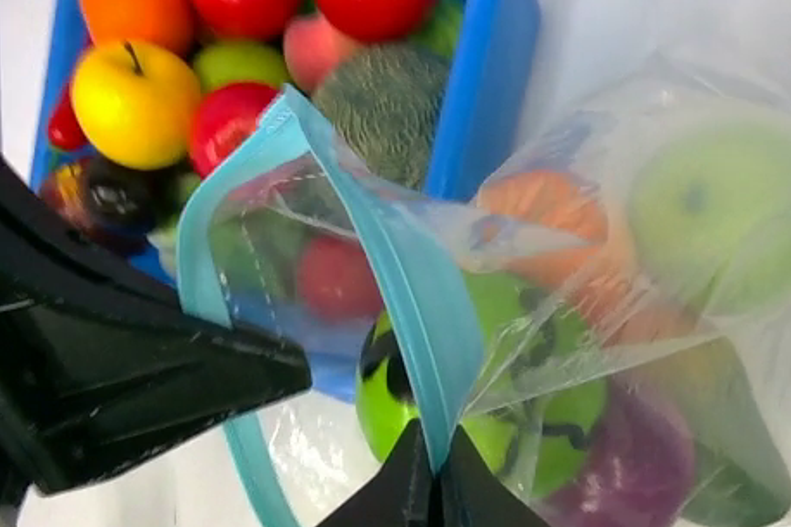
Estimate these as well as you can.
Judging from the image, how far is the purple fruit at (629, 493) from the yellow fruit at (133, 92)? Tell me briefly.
Roughly 37.8 centimetres in a straight line.
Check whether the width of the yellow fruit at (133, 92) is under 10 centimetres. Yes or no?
yes
